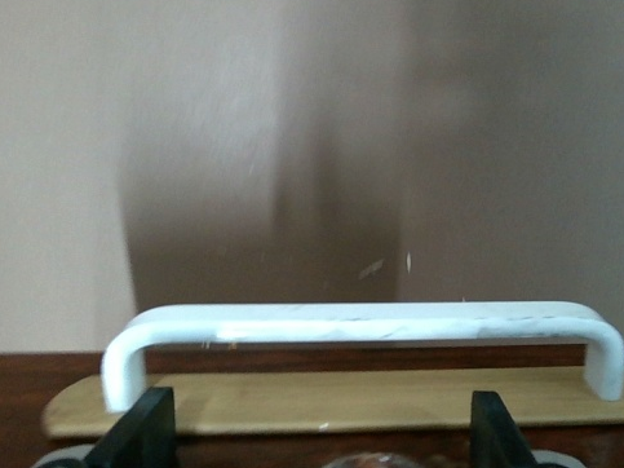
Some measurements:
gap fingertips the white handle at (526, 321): 0.071m
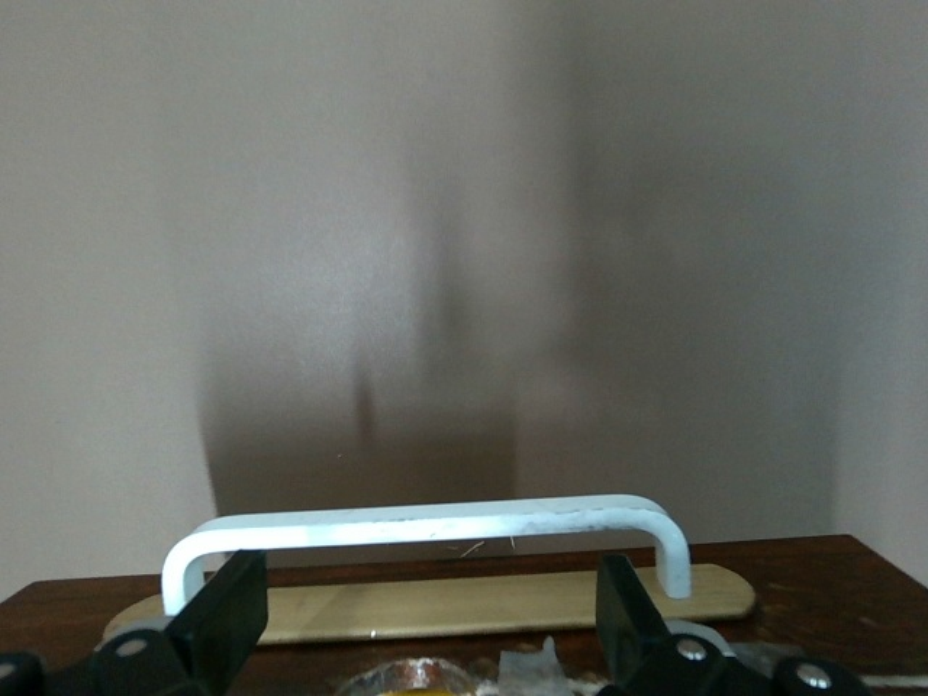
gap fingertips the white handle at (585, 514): 0.053m
